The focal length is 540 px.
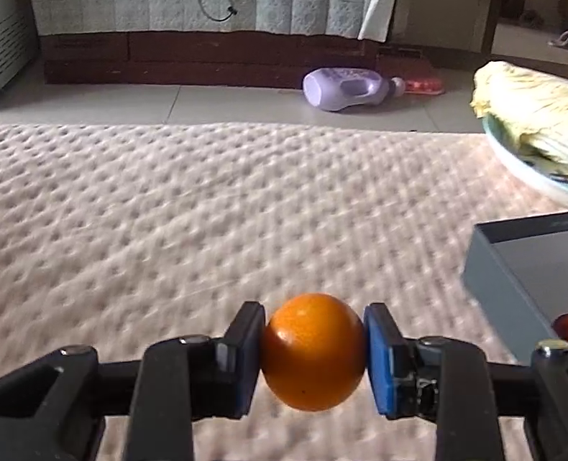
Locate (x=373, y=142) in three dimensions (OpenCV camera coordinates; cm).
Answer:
(8.0, -7.9, 47.6)

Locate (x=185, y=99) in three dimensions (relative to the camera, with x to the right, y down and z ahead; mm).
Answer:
(-317, -416, 1668)

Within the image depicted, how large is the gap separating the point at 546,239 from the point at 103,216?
0.302 m

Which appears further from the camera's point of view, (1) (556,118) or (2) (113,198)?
(1) (556,118)

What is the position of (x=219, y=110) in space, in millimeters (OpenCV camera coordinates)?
(-200, -366, 1621)

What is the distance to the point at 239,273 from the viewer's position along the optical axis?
1.082 feet

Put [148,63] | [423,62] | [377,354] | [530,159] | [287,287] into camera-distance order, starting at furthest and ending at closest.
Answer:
[423,62], [148,63], [530,159], [287,287], [377,354]

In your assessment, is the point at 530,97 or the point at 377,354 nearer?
the point at 377,354

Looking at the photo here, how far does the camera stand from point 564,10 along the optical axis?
3033 millimetres

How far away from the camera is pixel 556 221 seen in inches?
12.67

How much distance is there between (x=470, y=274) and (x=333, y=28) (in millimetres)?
1485

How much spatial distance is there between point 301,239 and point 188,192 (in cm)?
9.6

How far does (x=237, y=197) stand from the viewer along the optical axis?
395mm

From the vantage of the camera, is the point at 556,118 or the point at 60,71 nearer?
the point at 556,118

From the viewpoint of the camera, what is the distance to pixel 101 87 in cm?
172.8

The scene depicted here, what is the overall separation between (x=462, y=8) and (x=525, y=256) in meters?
1.971

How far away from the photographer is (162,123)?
1539mm

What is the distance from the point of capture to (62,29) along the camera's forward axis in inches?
64.03

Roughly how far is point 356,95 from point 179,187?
4.304ft

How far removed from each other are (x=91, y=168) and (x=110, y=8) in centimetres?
140.9

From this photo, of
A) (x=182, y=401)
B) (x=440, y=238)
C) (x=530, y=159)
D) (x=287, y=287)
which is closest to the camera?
(x=182, y=401)

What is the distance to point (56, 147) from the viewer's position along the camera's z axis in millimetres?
442

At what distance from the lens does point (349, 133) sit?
498mm
